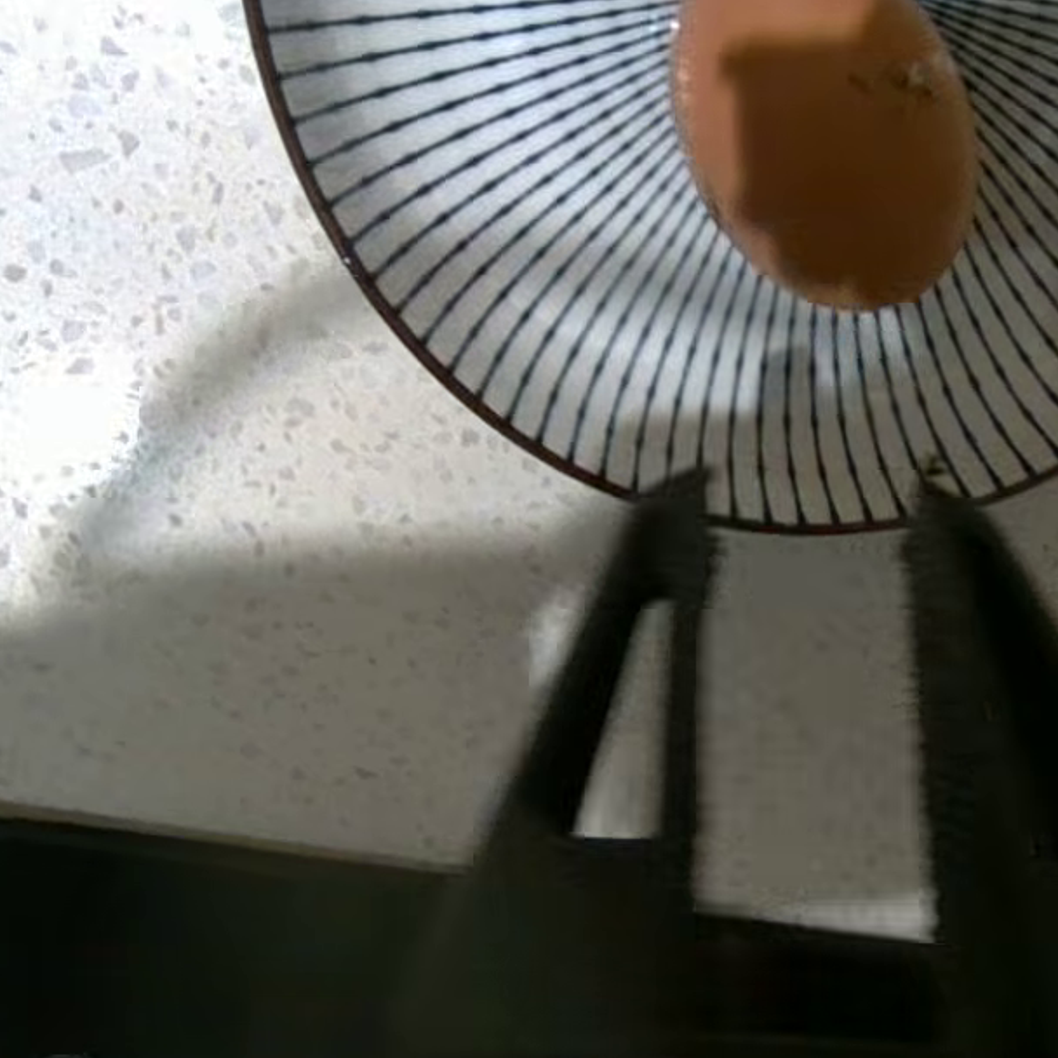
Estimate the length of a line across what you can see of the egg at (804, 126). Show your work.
Real size ≈ 4.3 cm
Edges: (678, 130), (974, 121)
Size in the image = √((974 - 678)² + (130 - 121)²) = 296 px
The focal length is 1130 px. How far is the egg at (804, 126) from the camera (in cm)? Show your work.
Distance from the camera = focal length × real size / size in the image = 1130 × 4.3 / 296 = 16.4 cm
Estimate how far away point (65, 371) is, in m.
0.204
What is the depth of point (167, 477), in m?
0.214
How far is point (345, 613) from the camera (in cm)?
22.9
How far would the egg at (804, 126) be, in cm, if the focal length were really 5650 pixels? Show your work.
Distance from the camera = focal length × real size / size in the image = 5650 × 4.3 / 296 = 82.1 cm
